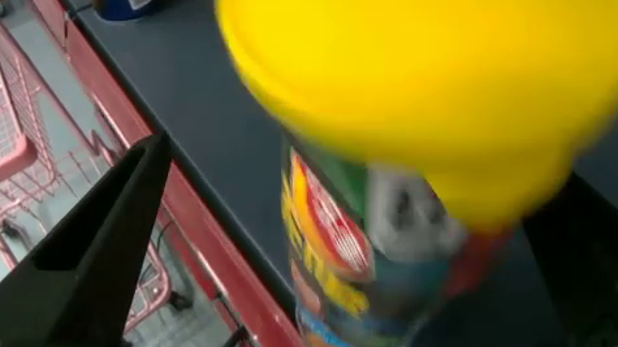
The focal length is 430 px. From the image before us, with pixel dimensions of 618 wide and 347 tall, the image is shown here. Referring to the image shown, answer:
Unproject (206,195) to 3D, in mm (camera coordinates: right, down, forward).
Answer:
(-70, 16, 295)

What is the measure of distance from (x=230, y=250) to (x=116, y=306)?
18.0 centimetres

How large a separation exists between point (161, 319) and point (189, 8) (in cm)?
98.8

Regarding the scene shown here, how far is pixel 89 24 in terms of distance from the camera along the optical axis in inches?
16.10

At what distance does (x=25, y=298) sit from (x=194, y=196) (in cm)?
22.0

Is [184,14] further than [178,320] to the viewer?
No

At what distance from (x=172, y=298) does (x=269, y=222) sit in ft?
3.380

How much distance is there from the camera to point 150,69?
0.368 metres

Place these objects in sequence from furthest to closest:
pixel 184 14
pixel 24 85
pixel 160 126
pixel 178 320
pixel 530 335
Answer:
1. pixel 178 320
2. pixel 24 85
3. pixel 184 14
4. pixel 160 126
5. pixel 530 335

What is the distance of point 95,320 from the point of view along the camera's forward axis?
82 millimetres

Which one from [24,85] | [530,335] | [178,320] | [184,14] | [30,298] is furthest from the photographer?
[178,320]

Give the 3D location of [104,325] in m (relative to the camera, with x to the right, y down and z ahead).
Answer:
(-0.040, 0.030, 0.085)

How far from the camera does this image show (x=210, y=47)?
1.249ft

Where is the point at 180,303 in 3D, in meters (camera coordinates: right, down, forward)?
(-0.354, 0.361, 1.191)

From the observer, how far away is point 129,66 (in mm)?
370

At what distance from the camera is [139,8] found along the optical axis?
0.403 meters

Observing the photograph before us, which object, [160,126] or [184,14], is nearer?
[160,126]

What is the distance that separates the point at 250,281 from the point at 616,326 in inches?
8.07

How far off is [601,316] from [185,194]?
0.258m

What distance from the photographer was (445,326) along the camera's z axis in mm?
236

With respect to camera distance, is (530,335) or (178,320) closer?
(530,335)

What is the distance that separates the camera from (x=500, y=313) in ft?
0.782

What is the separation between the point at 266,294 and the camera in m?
0.255
